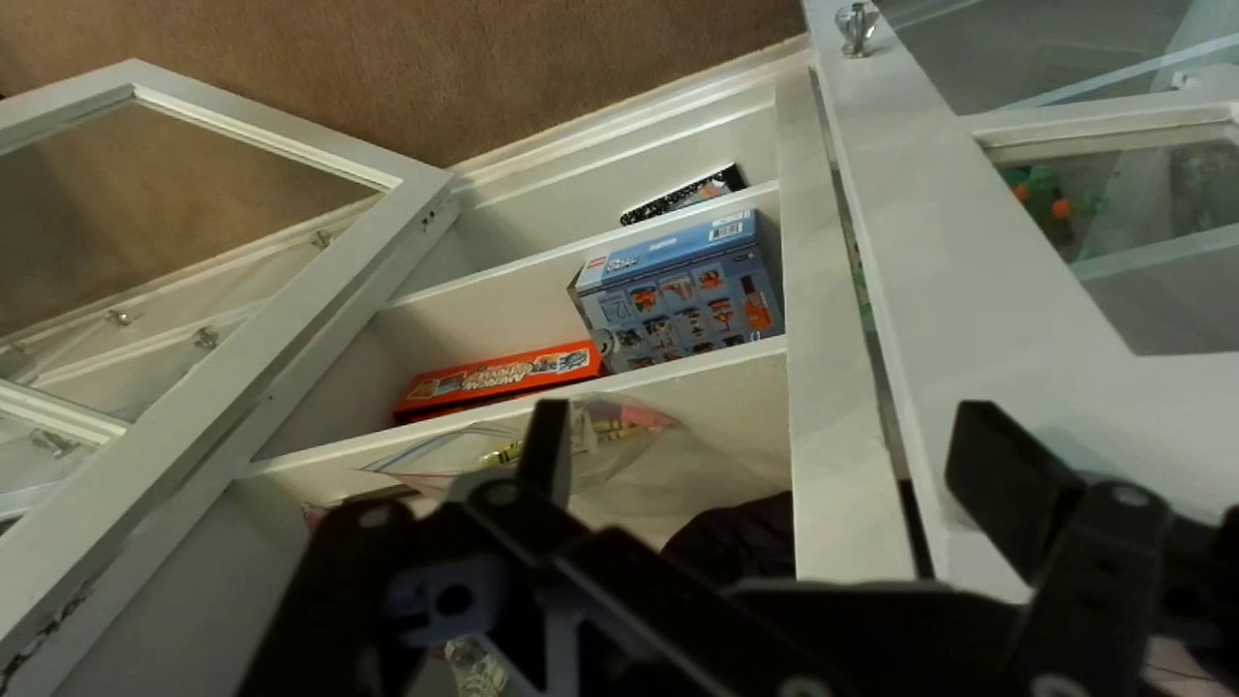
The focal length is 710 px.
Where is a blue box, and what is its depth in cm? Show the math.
Position in the image: (673, 296)
Edge pixels: (583, 317), (766, 271)
Size in the image = √((766 - 583)² + (317 - 271)²) = 189 px
Physical size ≈ 19.4 cm
Distance from the camera = focal length × physical size / size in the image = 710 × 19.4 / 189 = 72.9 cm
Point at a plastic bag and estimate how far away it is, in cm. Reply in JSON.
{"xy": [617, 427], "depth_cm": 50.0}
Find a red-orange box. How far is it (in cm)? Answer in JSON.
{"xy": [449, 390], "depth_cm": 84.9}
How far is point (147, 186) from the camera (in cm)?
130.1
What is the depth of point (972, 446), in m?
0.151
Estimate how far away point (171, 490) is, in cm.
57.0
